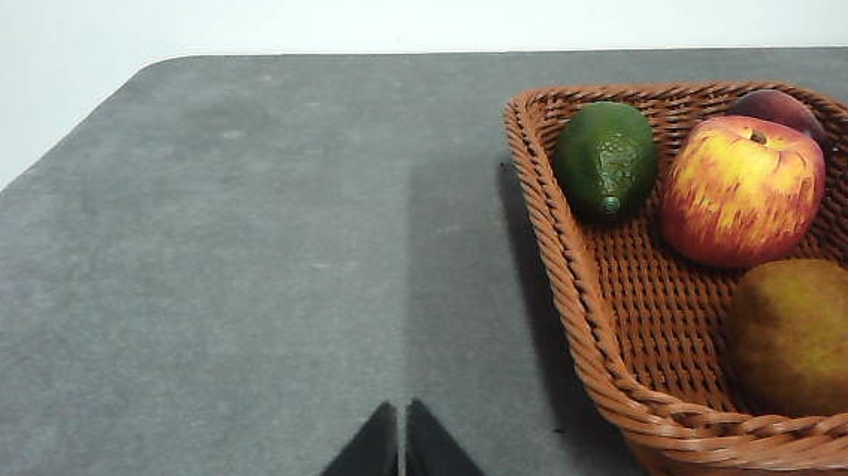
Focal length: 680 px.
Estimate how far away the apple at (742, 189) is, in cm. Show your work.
Actual size ≈ 7.4 cm
Opposite edges: (717, 265), (765, 121)
Size in the image = √((765 - 717)² + (265 - 121)²) = 152 px
Distance = focal length × actual size / size in the image = 680 × 7.4 / 152 = 33.1 cm
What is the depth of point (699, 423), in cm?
19.5
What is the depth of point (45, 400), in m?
0.291
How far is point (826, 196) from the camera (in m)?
0.373
